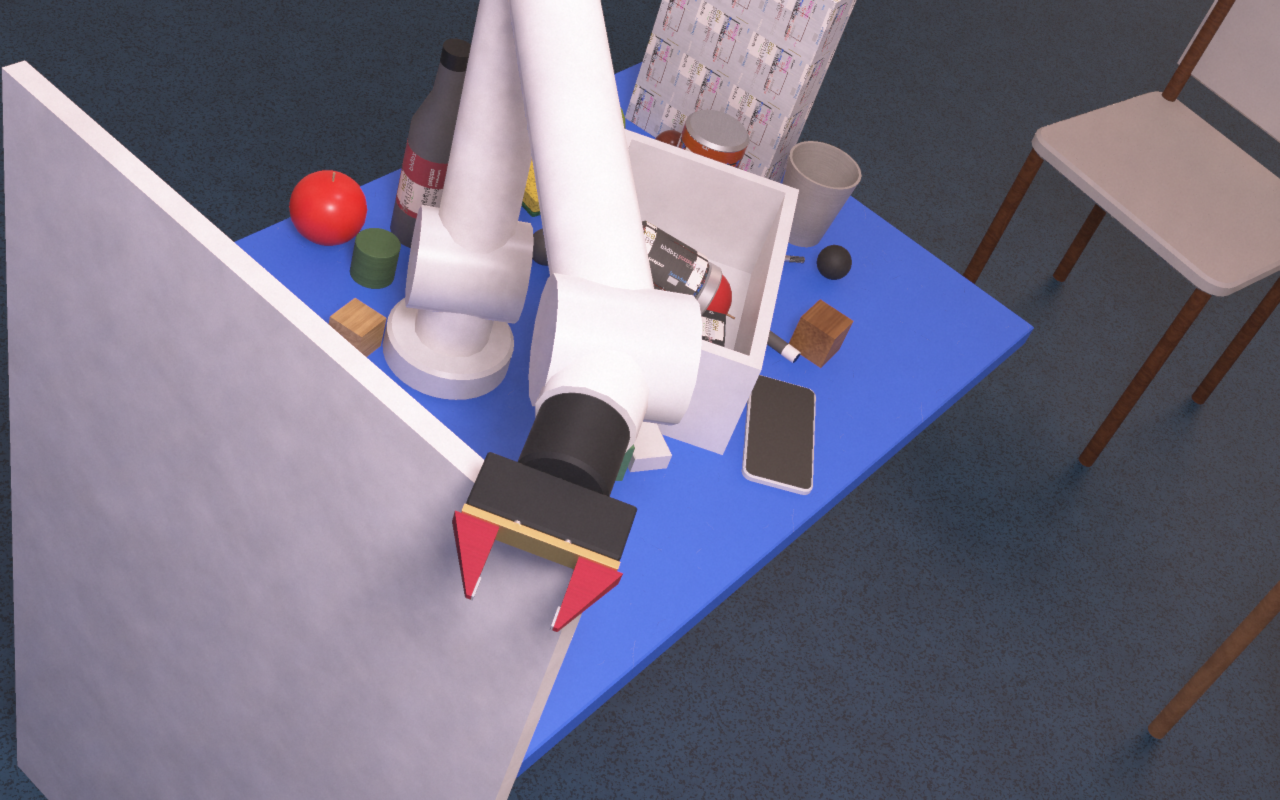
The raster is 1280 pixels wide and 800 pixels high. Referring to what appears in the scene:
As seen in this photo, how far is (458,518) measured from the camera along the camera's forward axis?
38.36 inches

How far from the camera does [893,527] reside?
2.589 metres

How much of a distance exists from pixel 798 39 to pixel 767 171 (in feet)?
0.555

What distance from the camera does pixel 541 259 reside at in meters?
1.626

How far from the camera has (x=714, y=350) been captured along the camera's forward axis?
144.2 centimetres

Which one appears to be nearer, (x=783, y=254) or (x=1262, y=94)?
(x=783, y=254)

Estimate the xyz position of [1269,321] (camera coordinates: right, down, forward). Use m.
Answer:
(1.350, -0.168, 3.326)

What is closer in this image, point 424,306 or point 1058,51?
point 424,306

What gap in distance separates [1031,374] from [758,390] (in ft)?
5.001

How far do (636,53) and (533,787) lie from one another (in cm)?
184.3

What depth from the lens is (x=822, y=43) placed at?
1684 millimetres

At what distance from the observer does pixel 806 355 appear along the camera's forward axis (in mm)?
1655

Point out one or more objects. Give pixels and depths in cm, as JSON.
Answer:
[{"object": "ball", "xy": [834, 262], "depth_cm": 173.6}, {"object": "cylinder", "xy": [375, 258], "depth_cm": 152.3}]

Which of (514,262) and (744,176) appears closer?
(514,262)

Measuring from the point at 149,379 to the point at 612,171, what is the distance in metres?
0.427

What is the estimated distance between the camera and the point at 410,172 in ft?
5.091

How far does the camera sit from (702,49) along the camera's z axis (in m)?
1.766

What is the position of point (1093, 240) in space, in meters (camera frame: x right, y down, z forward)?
(0.983, -0.346, 3.362)
